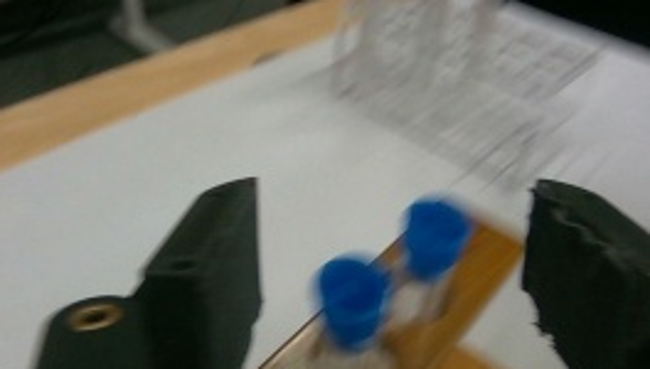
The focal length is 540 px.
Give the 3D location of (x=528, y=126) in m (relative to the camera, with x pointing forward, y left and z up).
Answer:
(0.302, -0.116, 0.033)

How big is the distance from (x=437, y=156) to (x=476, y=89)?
0.188 feet

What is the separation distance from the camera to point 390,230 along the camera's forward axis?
11.85 inches

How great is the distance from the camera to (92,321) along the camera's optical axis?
0.069 metres

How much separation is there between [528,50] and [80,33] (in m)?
1.798

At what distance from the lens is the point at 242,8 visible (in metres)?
2.059

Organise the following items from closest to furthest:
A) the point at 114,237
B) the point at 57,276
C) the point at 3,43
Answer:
the point at 57,276 < the point at 114,237 < the point at 3,43

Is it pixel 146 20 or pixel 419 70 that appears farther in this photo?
pixel 146 20

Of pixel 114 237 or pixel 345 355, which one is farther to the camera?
pixel 114 237

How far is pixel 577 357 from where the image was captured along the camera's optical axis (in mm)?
82

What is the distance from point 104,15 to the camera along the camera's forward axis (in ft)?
6.328

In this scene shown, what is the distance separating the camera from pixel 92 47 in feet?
5.714

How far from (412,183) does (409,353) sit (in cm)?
20.0

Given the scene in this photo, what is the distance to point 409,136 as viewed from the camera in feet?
1.222

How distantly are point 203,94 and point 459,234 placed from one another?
30.5 centimetres

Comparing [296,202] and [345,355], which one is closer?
[345,355]

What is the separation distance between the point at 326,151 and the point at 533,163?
5.47 inches

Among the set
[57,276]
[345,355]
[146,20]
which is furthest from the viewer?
[146,20]

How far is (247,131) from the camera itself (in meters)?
0.365

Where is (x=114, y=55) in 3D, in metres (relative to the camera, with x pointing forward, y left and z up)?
(1.715, 0.659, 0.405)

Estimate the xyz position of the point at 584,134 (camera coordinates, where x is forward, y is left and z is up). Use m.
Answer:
(0.389, -0.193, 0.037)

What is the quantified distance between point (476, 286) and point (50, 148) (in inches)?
12.52

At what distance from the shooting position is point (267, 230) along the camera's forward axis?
0.296m
